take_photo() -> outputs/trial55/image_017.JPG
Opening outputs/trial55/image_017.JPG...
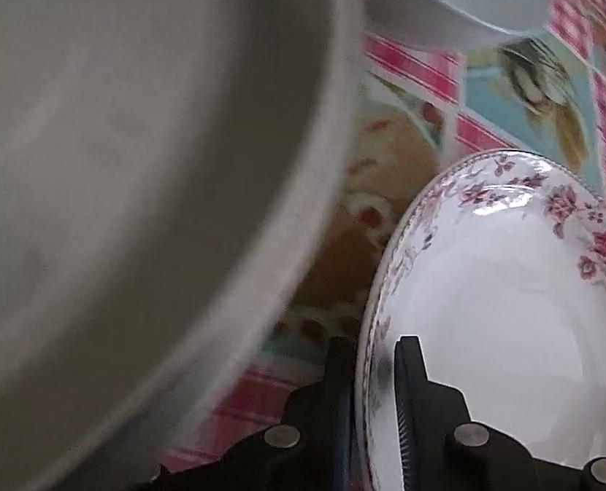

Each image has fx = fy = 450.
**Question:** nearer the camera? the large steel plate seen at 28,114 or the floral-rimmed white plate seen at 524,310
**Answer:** The large steel plate.

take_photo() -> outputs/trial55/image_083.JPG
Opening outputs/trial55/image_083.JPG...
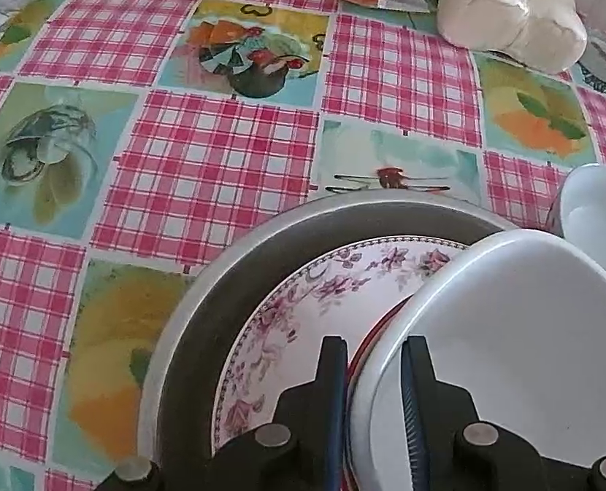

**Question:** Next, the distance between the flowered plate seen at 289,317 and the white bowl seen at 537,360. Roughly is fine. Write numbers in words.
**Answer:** Ten centimetres.

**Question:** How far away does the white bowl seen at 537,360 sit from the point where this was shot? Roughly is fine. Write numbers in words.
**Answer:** Fourteen centimetres.

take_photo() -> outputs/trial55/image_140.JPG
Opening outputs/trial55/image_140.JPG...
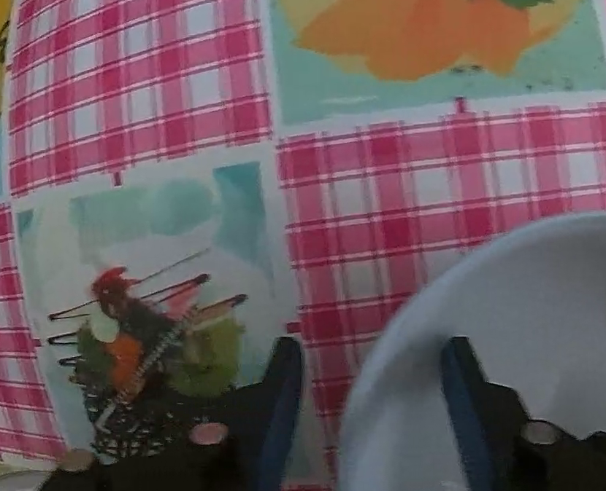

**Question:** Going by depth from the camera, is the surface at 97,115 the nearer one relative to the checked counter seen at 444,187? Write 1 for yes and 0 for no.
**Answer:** 0

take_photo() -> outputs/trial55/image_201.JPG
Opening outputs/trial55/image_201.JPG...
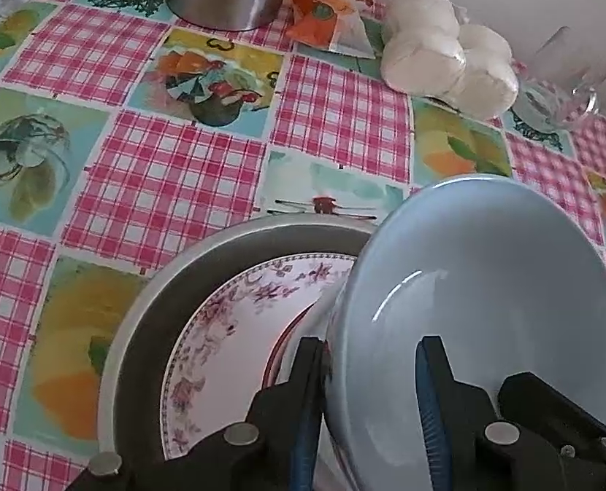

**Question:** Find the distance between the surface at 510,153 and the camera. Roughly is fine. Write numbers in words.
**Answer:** Forty-three centimetres.

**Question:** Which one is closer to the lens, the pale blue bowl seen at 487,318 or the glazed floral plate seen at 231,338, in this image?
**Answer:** The pale blue bowl.

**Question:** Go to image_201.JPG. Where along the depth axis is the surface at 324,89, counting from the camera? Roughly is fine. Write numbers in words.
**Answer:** Thirty-nine centimetres.

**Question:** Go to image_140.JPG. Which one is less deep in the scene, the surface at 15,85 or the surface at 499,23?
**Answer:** The surface at 499,23.

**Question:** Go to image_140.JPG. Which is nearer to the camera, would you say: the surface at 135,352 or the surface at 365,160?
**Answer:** The surface at 365,160.

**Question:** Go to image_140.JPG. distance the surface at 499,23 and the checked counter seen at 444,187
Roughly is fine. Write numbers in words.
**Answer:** Six centimetres.

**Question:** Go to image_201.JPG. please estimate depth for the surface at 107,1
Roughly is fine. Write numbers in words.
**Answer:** Thirty-eight centimetres.

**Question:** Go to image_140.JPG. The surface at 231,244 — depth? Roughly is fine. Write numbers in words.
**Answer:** Fifteen centimetres.

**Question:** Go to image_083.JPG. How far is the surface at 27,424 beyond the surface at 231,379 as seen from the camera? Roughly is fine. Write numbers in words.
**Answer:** Three centimetres.

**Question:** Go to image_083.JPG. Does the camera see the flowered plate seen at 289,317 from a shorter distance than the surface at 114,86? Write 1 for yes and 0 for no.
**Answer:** 1

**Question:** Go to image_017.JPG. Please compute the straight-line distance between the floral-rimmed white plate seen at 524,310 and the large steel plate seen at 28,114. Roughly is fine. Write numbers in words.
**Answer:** Eighteen centimetres.

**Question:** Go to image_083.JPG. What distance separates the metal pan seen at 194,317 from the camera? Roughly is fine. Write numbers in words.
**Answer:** Seventeen centimetres.

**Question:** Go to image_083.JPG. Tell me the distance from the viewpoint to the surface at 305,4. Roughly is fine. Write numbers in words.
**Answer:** Thirty-six centimetres.

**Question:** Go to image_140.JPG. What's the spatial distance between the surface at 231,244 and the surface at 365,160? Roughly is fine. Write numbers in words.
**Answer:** Five centimetres.

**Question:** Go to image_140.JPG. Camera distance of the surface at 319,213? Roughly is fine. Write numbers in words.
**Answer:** Fourteen centimetres.

